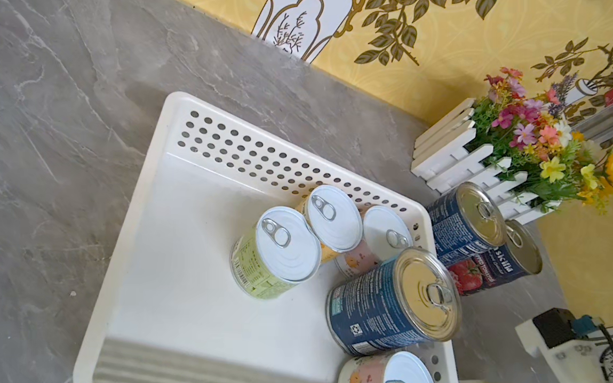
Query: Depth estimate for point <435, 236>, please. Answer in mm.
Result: The depth is 494 millimetres.
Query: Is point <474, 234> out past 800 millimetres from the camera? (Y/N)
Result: N
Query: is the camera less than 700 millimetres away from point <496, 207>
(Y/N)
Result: Y
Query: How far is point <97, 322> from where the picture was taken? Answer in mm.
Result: Estimated at 212 millimetres.
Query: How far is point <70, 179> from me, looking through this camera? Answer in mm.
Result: 319 millimetres, roughly.
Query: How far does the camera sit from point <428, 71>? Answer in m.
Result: The depth is 0.713 metres.
